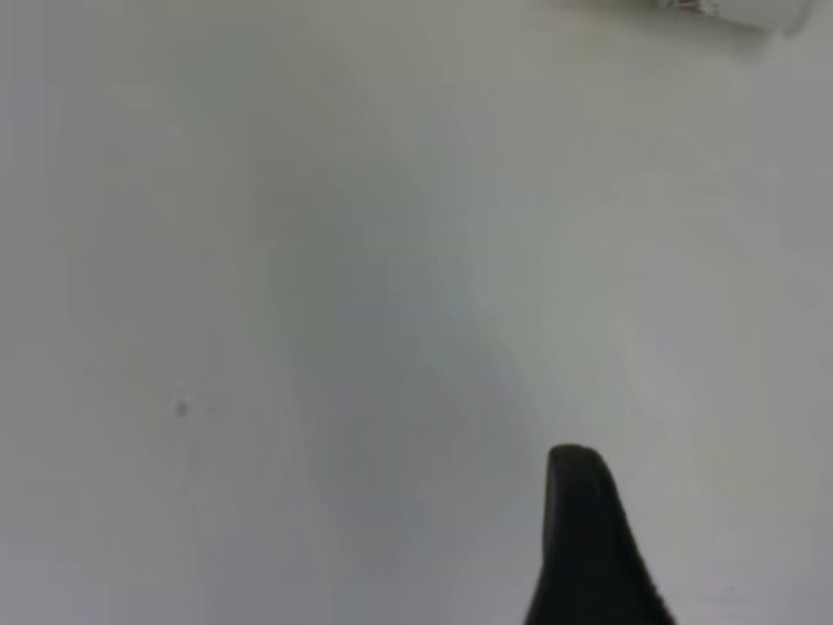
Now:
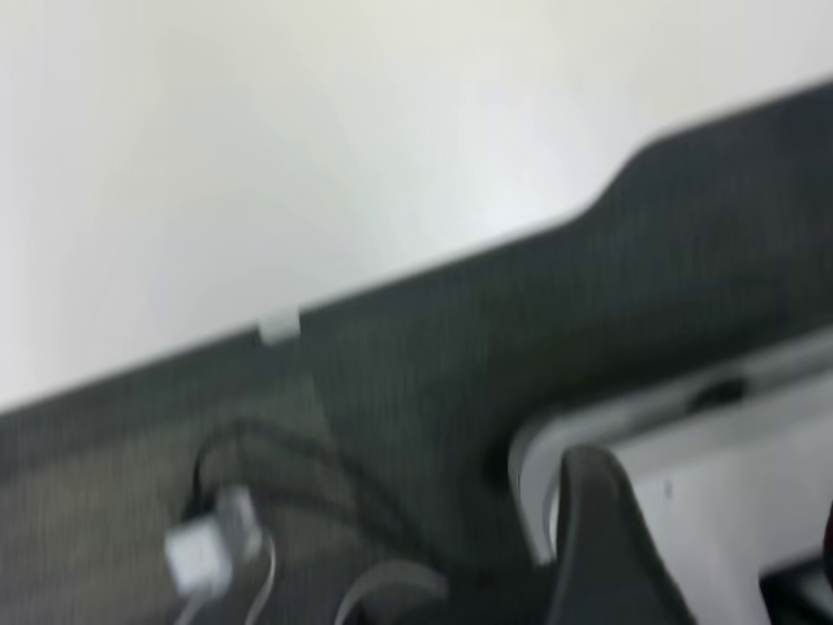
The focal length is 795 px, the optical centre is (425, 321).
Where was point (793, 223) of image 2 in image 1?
out of view
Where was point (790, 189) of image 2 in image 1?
out of view
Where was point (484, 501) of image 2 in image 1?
out of view
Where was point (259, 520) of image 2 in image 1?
out of view
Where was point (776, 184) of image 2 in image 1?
out of view
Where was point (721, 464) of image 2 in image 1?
out of view
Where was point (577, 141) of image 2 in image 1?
out of view
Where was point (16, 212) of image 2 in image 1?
out of view
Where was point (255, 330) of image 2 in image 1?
out of view
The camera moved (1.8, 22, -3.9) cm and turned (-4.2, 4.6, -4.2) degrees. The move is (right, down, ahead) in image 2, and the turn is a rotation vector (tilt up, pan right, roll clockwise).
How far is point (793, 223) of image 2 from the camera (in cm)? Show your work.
Match in image 1: out of view, so can't triangulate
Estimated depth ≈ 108.0 cm
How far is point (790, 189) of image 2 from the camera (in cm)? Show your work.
Match in image 1: out of view, so can't triangulate
Estimated depth ≈ 107.8 cm
